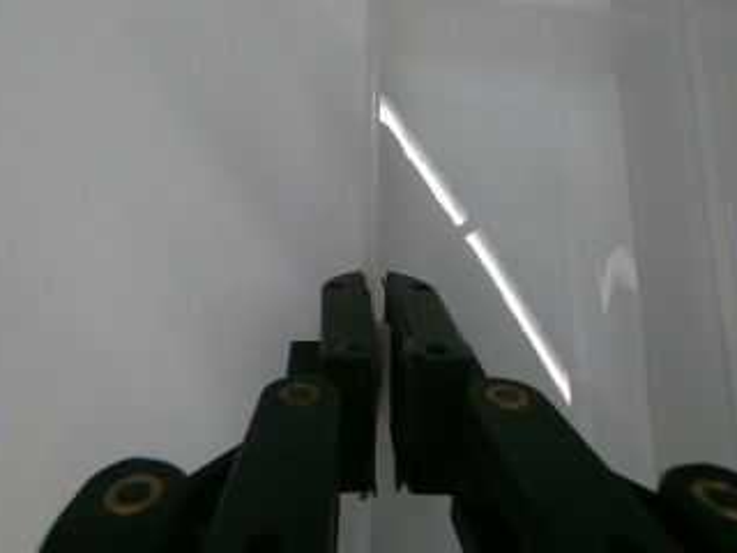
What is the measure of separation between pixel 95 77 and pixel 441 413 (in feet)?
0.380

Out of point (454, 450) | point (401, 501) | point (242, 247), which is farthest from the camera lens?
point (242, 247)

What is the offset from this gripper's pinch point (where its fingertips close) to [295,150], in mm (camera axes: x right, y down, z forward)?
(-17, -38, 11)

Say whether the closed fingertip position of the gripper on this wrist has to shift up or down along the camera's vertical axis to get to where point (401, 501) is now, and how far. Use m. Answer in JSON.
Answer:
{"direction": "down", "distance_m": 0.036}

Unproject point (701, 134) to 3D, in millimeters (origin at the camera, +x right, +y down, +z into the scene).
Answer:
(82, -35, 132)

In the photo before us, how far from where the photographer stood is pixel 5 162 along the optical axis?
11.2 cm

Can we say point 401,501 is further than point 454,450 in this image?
Yes

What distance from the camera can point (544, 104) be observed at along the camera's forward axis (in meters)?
0.136

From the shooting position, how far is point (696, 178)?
0.422ft

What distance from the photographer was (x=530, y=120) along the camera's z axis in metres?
0.134

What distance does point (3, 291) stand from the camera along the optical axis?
106mm

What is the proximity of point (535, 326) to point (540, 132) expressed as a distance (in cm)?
5.1

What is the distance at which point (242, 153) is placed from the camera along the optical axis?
0.121 meters

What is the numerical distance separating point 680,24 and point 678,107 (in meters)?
0.032

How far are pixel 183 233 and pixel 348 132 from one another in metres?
0.048

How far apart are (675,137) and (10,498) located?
17.5cm

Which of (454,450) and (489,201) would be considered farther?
(489,201)

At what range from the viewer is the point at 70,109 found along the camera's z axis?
11.7 centimetres

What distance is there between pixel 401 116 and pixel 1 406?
0.116 meters

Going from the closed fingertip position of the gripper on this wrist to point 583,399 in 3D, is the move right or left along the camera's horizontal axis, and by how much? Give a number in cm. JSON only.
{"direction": "right", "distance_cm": 5.1}

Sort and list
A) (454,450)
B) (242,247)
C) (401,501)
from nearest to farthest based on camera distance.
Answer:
1. (454,450)
2. (401,501)
3. (242,247)

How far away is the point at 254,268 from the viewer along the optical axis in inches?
4.56

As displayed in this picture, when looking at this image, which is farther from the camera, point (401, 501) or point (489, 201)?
point (489, 201)

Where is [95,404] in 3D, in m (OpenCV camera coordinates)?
(-0.060, 0.028, 0.104)

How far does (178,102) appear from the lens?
0.399 feet

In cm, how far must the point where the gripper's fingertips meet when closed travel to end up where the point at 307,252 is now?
1.9

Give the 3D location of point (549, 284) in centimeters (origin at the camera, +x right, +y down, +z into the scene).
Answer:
(4.3, 0.2, 12.5)
